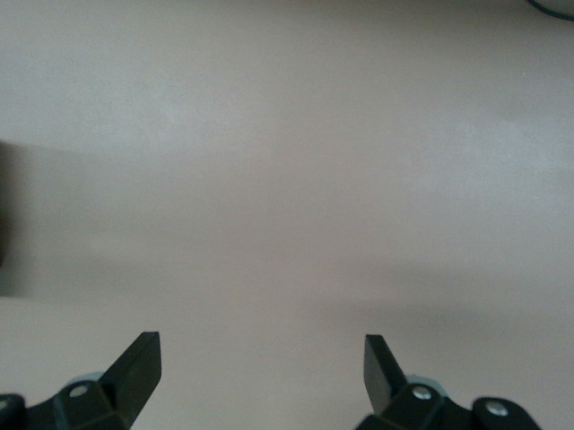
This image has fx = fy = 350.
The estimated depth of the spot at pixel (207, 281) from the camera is 567mm.
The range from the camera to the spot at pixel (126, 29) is 525mm.
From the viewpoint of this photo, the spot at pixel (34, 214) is 559mm away.
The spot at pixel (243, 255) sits 562mm from the camera.
